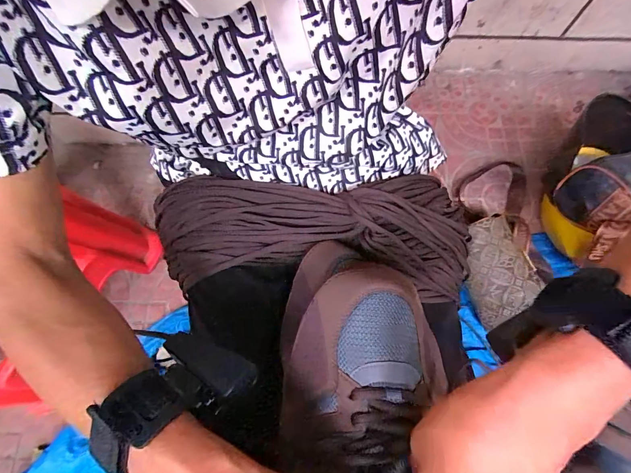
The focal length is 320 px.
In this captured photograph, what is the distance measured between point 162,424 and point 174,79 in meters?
0.205

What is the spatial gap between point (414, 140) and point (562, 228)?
1.700ft

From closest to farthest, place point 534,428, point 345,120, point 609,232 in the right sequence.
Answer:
point 534,428 → point 345,120 → point 609,232

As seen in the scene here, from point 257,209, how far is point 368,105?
0.149m

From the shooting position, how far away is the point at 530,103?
2.571 ft

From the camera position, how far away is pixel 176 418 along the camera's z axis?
18.1cm

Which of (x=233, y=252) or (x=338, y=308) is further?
(x=233, y=252)

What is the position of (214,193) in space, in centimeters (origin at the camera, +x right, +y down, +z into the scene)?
(-10.8, -4.5, 33.7)

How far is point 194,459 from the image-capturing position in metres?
0.167

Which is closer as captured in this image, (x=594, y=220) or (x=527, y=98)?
(x=594, y=220)

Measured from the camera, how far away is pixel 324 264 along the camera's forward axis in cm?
31.9

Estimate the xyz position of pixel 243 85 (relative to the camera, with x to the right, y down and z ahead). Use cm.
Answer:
(-5.2, -10.9, 22.9)

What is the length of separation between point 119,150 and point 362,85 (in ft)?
2.348

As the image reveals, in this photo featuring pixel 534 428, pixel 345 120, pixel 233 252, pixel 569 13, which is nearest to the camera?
pixel 534 428

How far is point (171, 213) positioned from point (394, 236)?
0.795 ft

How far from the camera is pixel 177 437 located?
0.173 meters

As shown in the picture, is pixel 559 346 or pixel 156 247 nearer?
pixel 559 346

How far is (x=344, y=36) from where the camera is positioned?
19.2 cm

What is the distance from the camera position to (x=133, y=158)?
775mm

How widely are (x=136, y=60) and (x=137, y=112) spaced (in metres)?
0.033

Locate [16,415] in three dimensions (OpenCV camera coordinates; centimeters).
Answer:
(-59.0, 35.3, 63.5)

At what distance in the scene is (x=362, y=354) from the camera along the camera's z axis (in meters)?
0.230

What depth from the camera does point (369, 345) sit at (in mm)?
232
